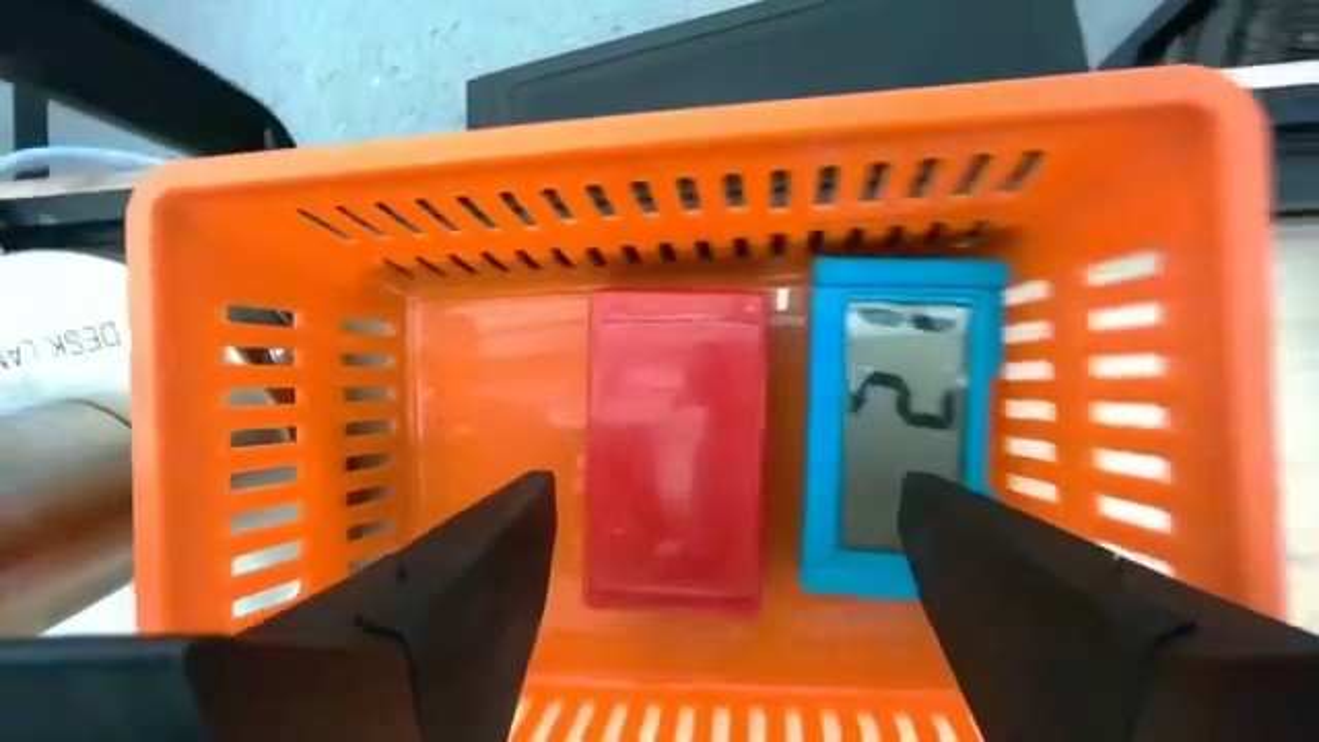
| the red flat rectangle seen at (679, 442) span across | 3 centimeters |
| the red flat rectangle seen at (679, 442) major axis length | 6 centimeters |
